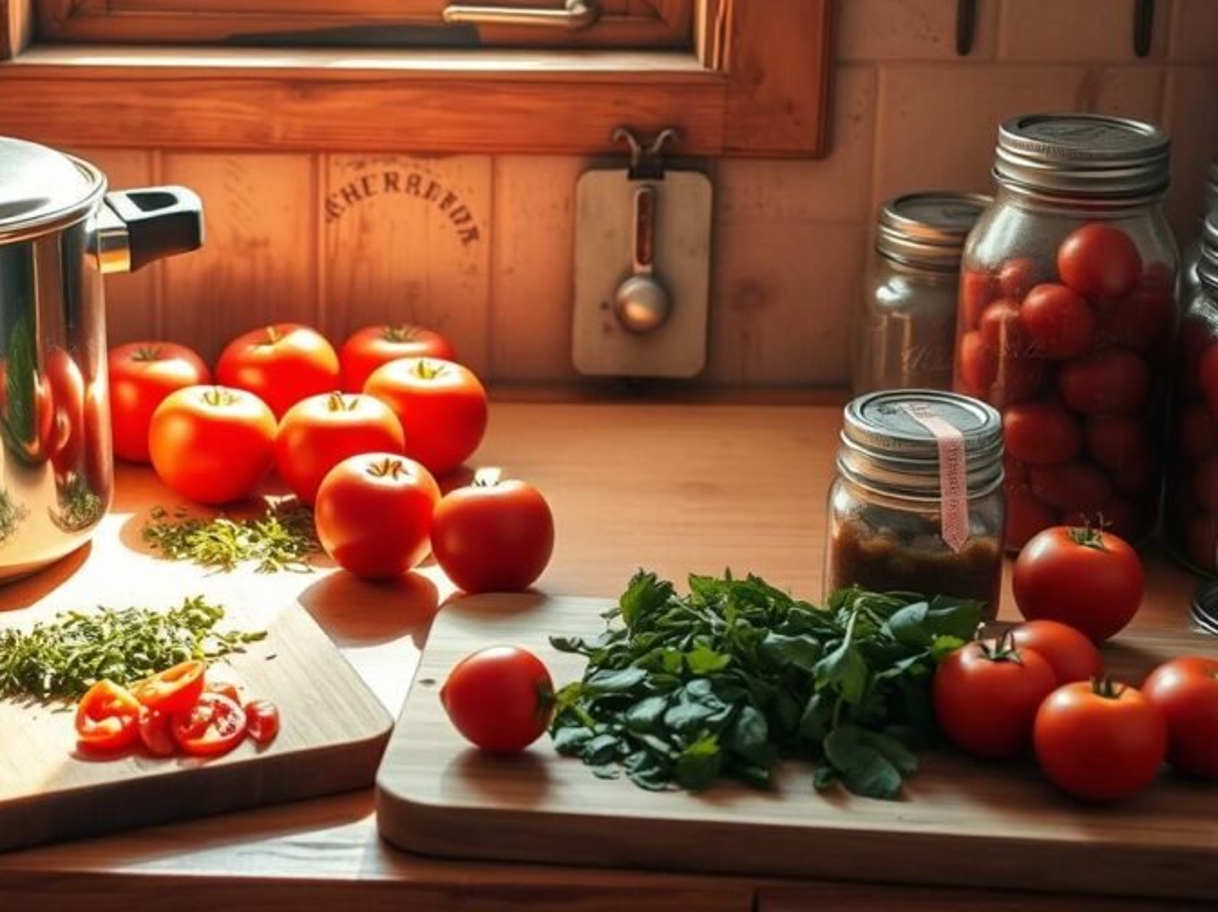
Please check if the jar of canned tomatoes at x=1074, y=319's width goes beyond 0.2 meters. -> no
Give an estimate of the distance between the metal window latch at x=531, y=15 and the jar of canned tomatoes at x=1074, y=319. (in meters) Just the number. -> 0.47
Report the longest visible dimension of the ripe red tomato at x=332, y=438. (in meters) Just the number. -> 0.07
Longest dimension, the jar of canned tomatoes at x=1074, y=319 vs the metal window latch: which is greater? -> jar of canned tomatoes
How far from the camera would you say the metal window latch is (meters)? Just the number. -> 2.34
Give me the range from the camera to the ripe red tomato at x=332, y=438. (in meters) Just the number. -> 2.11
